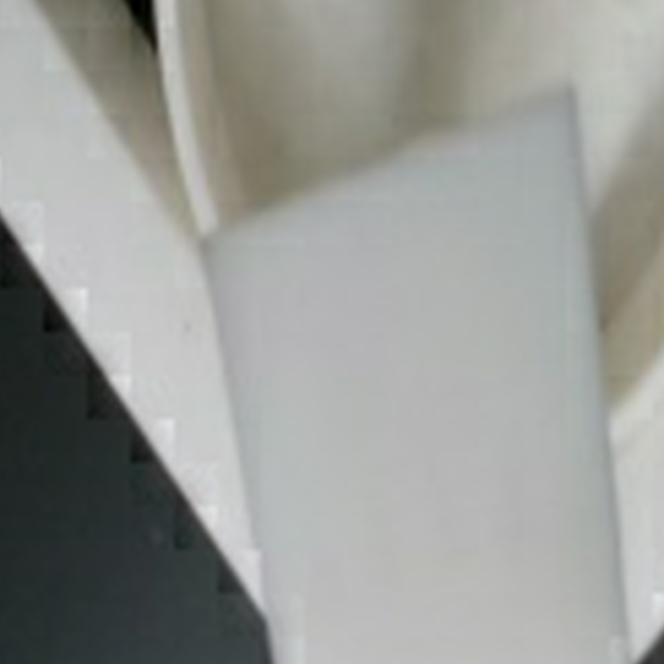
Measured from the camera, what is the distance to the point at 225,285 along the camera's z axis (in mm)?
81

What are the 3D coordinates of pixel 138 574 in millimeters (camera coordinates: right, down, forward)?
(-43, 30, 195)

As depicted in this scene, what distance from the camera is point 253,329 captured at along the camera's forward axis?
0.266 feet

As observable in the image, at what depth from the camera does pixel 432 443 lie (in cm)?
8.2

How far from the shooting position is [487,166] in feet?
0.25

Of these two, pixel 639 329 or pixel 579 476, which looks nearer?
pixel 579 476

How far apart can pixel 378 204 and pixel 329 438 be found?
0.01 m

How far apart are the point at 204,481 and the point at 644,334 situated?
81 millimetres

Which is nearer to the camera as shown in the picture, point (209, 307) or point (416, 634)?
point (416, 634)

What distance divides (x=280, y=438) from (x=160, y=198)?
7.1 centimetres

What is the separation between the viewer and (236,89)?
6.39 inches

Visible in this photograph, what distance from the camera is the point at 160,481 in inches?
7.49

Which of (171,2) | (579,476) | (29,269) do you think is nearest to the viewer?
(579,476)

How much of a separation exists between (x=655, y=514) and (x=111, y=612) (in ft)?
0.39

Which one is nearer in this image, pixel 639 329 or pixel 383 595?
pixel 383 595

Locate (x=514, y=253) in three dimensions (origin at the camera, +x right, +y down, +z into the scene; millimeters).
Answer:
(17, -4, 78)

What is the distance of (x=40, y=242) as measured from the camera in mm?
149

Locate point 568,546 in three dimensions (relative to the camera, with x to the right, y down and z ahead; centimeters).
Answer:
(2.3, 1.2, 8.3)

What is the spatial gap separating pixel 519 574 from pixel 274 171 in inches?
3.60

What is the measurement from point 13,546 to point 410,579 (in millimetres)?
136

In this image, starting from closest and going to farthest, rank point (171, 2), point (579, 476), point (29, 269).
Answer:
1. point (579, 476)
2. point (171, 2)
3. point (29, 269)

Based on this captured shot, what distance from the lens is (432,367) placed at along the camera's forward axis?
3.19 inches

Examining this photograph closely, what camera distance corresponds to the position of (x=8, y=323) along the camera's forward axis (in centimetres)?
18.6
